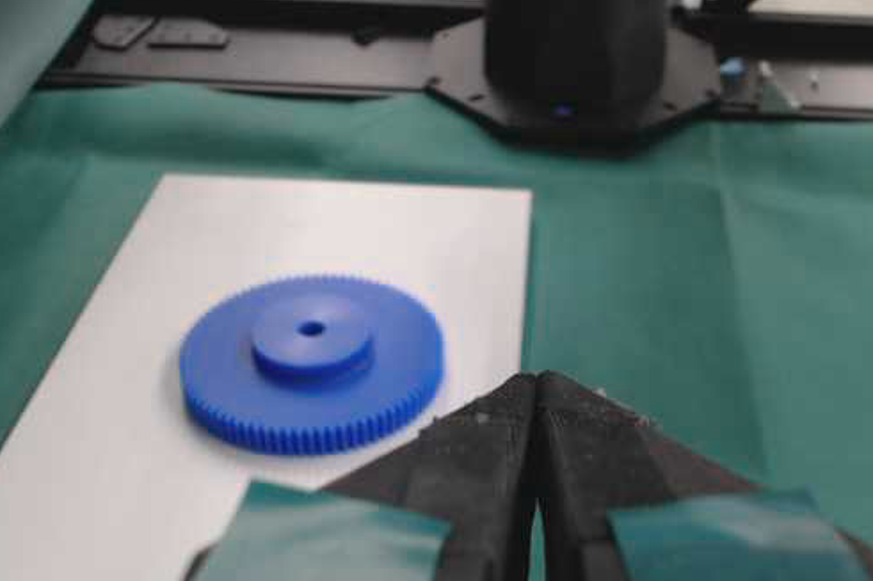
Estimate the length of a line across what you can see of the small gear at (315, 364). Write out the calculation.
Actual size ≈ 11.5 cm
Opposite edges: (180, 373), (441, 357)
Size in pixels = sqrt((441 - 180)^2 + (373 - 357)^2) = 261 px
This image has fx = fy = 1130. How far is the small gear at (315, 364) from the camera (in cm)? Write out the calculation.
Distance from the camera = focal length * actual size / size in pixels = 1130 * 11.5 / 261 = 49.8 cm
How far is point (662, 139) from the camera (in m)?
0.716
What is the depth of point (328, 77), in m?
0.805
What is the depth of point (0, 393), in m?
0.512
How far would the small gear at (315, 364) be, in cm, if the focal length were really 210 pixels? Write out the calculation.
Distance from the camera = focal length * actual size / size in pixels = 210 * 11.5 / 261 = 9.3 cm
